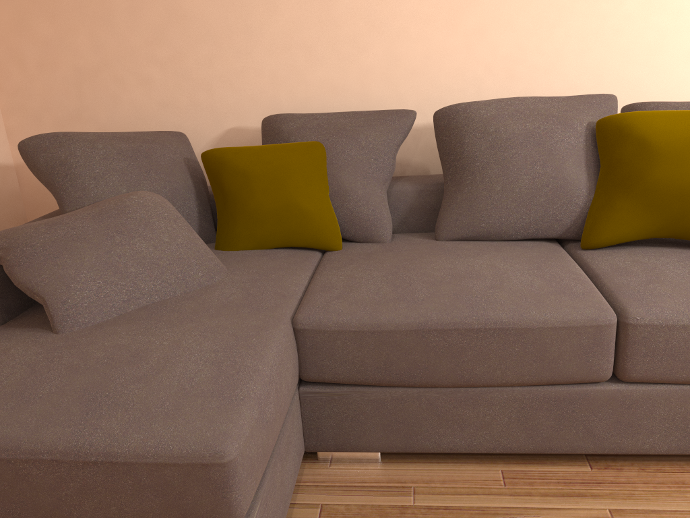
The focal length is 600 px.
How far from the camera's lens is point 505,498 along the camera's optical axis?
6.04ft

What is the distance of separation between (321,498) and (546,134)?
1620mm

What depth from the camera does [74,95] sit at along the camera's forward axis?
3213 mm

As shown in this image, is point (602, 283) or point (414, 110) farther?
point (414, 110)

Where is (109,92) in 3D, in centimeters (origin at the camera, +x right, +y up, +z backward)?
(-126, 89, -319)

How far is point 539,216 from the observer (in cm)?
240

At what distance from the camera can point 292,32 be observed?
2990 millimetres

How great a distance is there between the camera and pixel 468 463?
6.58 ft

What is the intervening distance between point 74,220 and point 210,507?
1.18 m

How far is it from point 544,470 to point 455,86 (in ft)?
6.13

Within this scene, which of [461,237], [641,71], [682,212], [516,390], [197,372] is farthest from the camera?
[641,71]

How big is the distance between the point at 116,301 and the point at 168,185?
811 mm

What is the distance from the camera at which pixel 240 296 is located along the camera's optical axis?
6.69ft

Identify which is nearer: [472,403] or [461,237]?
[472,403]

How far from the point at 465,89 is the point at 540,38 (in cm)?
42

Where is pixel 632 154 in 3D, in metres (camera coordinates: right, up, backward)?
(1.07, 0.39, -2.22)

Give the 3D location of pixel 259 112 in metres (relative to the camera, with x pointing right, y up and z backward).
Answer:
(-0.45, 0.77, -3.13)

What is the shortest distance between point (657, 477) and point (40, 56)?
133 inches

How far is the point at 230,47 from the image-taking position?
9.99 ft

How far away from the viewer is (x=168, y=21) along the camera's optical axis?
9.97 ft

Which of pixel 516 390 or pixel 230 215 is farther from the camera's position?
pixel 230 215

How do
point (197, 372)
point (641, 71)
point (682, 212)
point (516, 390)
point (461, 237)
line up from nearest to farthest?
point (197, 372) → point (516, 390) → point (682, 212) → point (461, 237) → point (641, 71)

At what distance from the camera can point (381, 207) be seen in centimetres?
260
